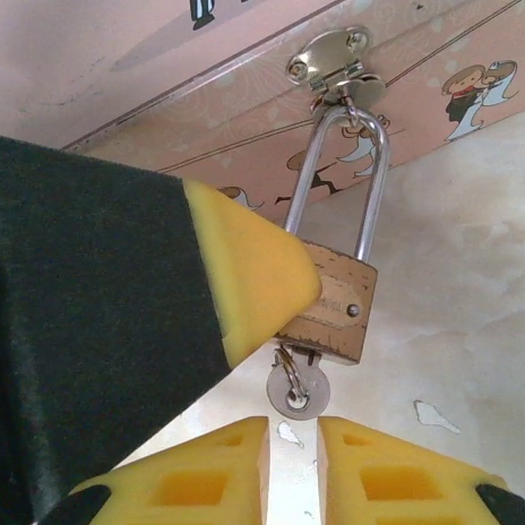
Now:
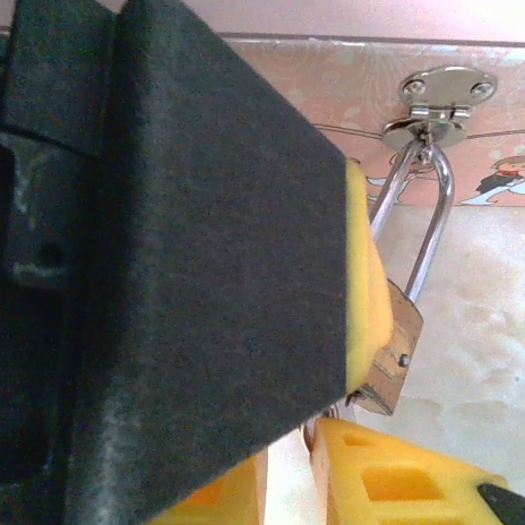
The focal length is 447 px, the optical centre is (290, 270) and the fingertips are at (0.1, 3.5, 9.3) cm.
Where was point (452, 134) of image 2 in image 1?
[364, 88]
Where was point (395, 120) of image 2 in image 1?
[314, 100]
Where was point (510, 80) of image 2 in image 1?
[375, 20]
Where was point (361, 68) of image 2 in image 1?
[245, 79]
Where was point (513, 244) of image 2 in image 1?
[496, 154]
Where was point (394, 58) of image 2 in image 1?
[263, 57]
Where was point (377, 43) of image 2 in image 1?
[245, 54]
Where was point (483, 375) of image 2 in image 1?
[500, 289]
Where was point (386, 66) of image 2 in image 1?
[262, 66]
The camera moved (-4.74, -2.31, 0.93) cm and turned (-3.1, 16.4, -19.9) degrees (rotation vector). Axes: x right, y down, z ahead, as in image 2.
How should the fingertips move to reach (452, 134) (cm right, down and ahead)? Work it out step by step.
Same point in image 1: (364, 88)
Lens distortion: small
Without the rotation = (364, 88) rotated by (3.1, -16.4, 19.9) degrees = (300, 79)
Shift in x = 300 - 452 = -152 px
Pixels from centre = 300 - 290 = 10 px
Depth = (focal length * move right - pixels from centre * move ahead) / shift = (447 * (-4.74) - 10 * 0.93) / (-152) = (-2118.78 - 9.3) / (-152) = -2128.08 / (-152) = 14.0 cm
Right of the camera = (x - centre x) * depth / focal length = (452 - 290) * 14.0 / 447 = 5.1 cm
Down from the camera = (y - centre y) * depth / focal length = (134 - 270) * 14.0 / 447 = -4.3 cm
From the fingertips = (right, down, depth) - fingertips = (5.1, -4.3, 14.0) - (0.1, 3.5, 9.3) = (5.0, -7.8, 4.7) cm
Would the fingertips close on that exact spot? no
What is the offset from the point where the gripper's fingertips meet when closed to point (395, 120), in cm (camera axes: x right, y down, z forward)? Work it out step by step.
Same point in image 1: (314, 100)
Lens distortion: small
Without the rotation = (314, 100) rotated by (3.1, -16.4, 19.9) degrees = (249, 67)
Shift in x = 249 - 395 = -146 px
Pixels from centre = 249 - 290 = -41 px
Depth = (focal length * move right - pixels from centre * move ahead) / shift = (447 * (-4.74) - (-41) * 0.93) / (-146) = (-2118.78 - (-38.13)) / (-146) = -2080.65 / (-146) = 14.3 cm
Right of the camera = (x - centre x) * depth / focal length = (395 - 290) * 14.3 / 447 = 3.4 cm
Down from the camera = (y - centre y) * depth / focal length = (120 - 270) * 14.3 / 447 = -4.8 cm
From the fingertips = (right, down, depth) - fingertips = (3.4, -4.8, 14.3) - (0.1, 3.5, 9.3) = (3.3, -8.3, 5.0) cm
Would the fingertips close on that exact spot? no
